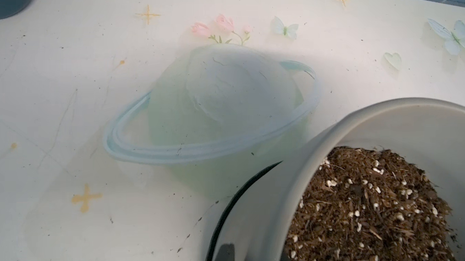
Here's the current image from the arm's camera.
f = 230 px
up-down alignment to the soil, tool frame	Down: 6.2 cm
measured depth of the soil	16.1 cm
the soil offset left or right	Right: 8.1 cm
